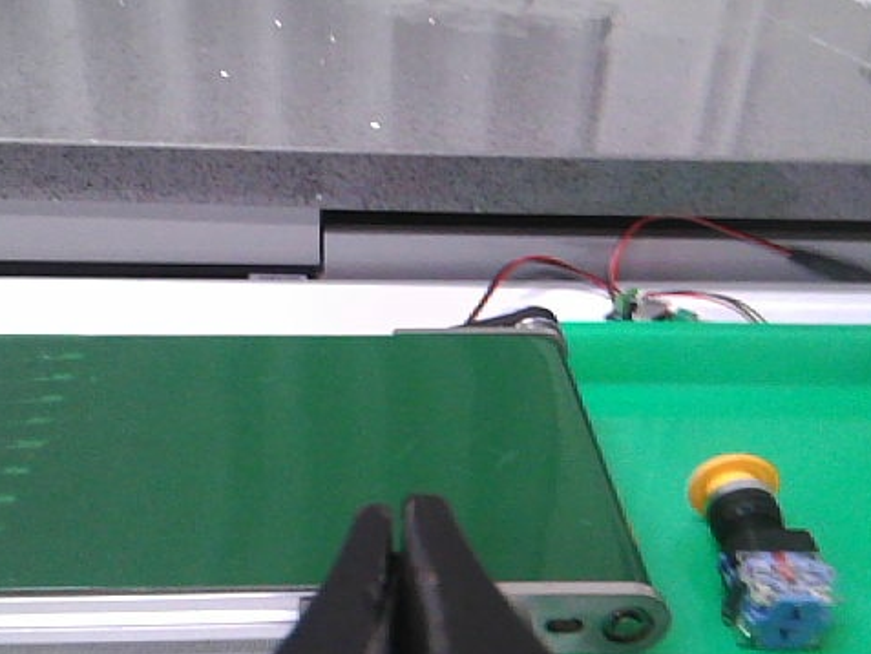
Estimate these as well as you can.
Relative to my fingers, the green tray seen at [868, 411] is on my right.
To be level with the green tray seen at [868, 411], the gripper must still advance 0.333 metres.
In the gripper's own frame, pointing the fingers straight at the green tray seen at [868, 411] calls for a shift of 0.243 metres right and 0.138 metres down.
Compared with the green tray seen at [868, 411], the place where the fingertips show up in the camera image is lower.
